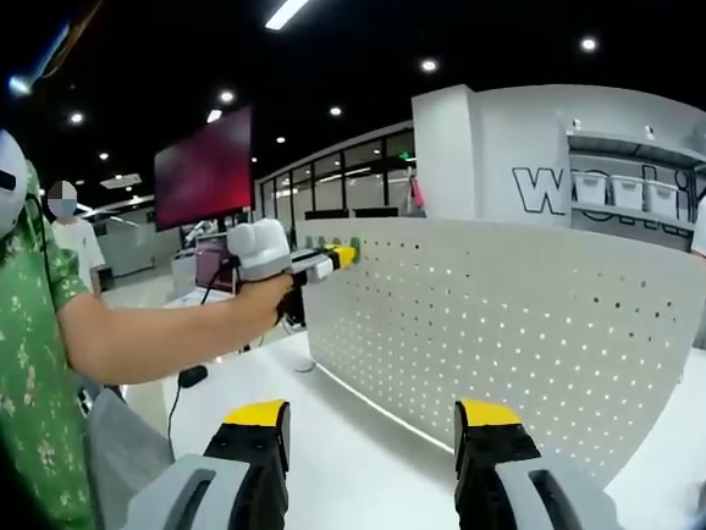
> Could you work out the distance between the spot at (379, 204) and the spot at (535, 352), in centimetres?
Best guess: 415.6 cm.
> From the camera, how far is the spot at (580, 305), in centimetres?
About 17.5 cm from the camera.
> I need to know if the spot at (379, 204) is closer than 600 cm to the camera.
yes
